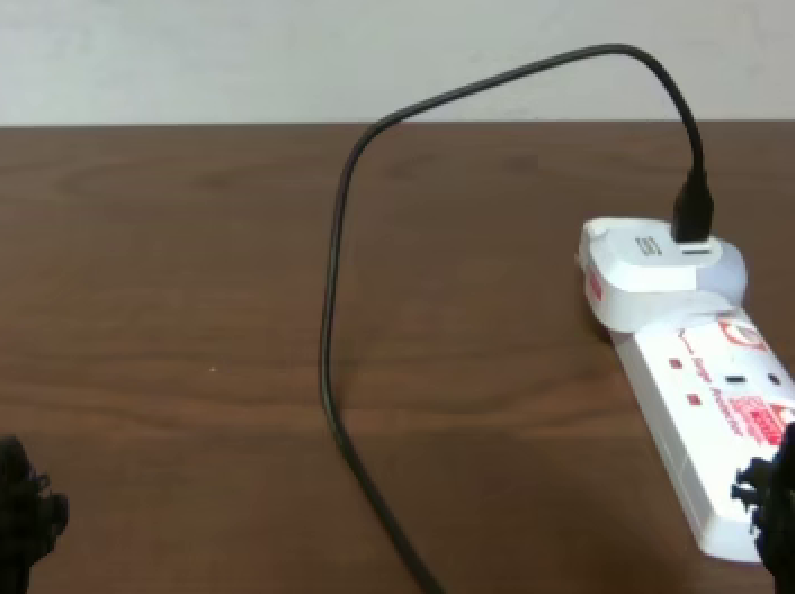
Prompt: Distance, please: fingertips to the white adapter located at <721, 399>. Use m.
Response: The fingertips are 0.246 m from the white adapter located at <721, 399>.

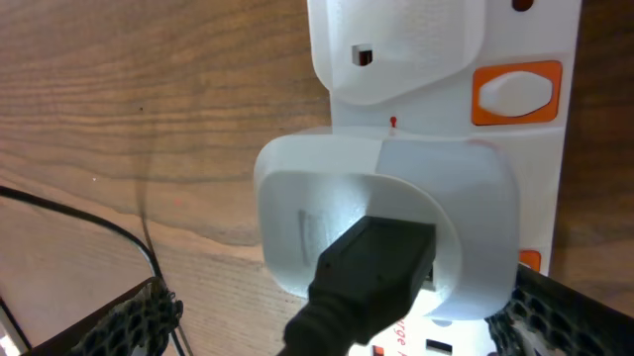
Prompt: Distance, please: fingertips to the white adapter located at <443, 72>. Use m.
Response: The fingertips are 0.072 m from the white adapter located at <443, 72>.

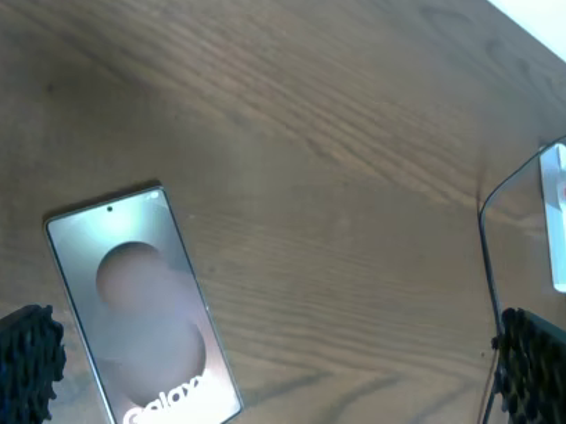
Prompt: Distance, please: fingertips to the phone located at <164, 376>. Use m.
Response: The fingertips are 0.222 m from the phone located at <164, 376>.

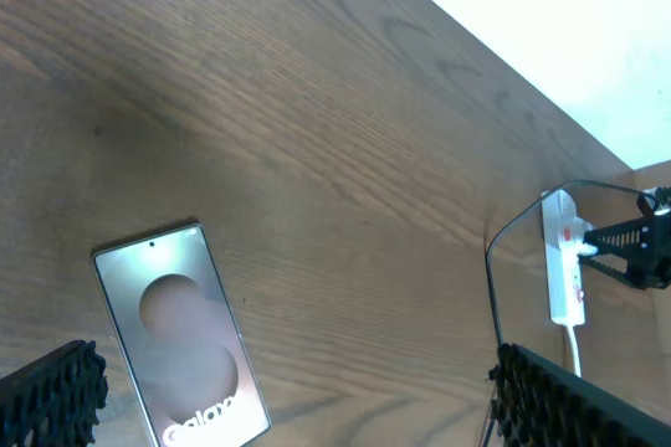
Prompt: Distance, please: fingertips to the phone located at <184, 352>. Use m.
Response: The fingertips are 0.209 m from the phone located at <184, 352>.

